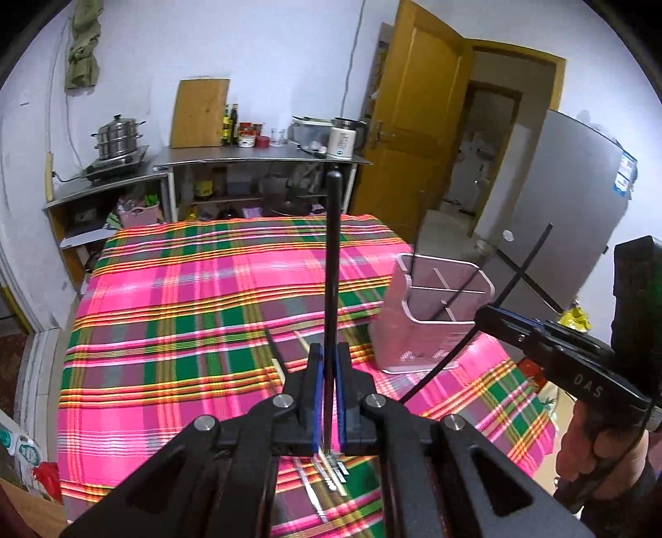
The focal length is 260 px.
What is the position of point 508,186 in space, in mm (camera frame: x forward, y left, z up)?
(2153, -2026, 1094)

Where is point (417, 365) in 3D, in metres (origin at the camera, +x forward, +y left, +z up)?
(0.346, -0.134, -0.119)

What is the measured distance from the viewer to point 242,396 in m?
0.278

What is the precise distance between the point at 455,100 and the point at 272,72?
1352 millimetres

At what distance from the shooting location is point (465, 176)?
319.9 cm

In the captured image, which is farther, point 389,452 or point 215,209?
point 215,209

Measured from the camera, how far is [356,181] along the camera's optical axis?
5.191ft

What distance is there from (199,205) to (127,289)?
123.8 centimetres

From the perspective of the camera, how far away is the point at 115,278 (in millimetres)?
366

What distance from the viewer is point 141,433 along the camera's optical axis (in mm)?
200

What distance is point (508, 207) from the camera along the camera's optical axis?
224.4cm

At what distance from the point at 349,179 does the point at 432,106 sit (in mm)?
877

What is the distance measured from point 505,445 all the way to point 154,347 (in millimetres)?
536

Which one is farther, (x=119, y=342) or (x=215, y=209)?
(x=215, y=209)

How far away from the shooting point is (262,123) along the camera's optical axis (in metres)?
1.341

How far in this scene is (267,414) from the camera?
0.073m

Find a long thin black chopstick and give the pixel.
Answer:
(332, 265)

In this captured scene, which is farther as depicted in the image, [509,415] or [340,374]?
[509,415]
